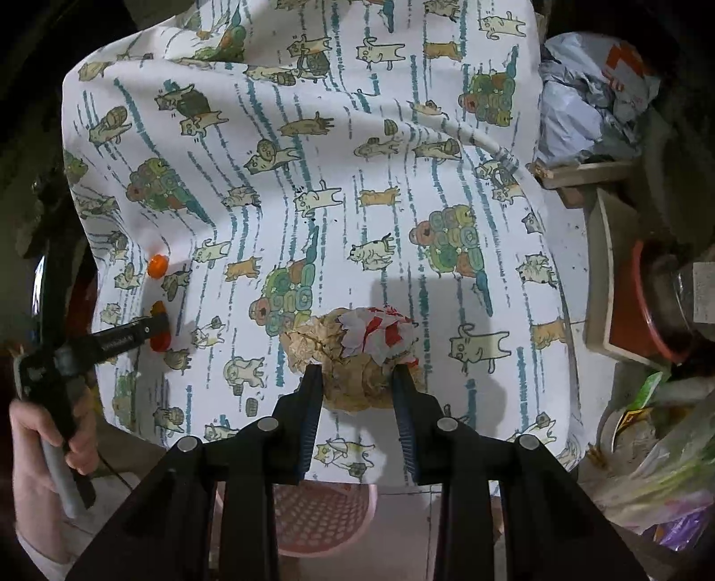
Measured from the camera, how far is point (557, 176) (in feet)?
1.157

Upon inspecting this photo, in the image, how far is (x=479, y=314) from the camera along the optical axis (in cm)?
20.7

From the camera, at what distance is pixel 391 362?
0.123m

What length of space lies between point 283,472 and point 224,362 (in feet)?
0.649

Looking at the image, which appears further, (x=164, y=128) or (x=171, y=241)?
(x=171, y=241)

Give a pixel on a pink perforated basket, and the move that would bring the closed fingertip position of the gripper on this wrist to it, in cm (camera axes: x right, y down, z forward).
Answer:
(321, 519), offset (-5.9, 32.0, 21.2)

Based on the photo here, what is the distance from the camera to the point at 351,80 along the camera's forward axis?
214 mm

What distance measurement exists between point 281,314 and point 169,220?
0.181 metres

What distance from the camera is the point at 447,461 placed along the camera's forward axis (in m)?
0.064

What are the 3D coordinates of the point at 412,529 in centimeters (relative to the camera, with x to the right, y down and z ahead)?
(11.2, 46.5, 40.4)

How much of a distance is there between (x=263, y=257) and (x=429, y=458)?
24.3 centimetres

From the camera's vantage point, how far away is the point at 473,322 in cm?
20.6

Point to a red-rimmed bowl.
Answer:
[648, 312]

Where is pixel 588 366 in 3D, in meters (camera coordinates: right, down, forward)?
(0.366, 0.104, 0.310)

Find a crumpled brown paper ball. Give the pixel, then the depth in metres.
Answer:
(321,344), 0.128 metres

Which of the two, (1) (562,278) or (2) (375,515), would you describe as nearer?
(1) (562,278)

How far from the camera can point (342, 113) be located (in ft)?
0.571

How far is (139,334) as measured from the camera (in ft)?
0.540

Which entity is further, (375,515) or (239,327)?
(375,515)

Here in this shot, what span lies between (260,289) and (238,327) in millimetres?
42
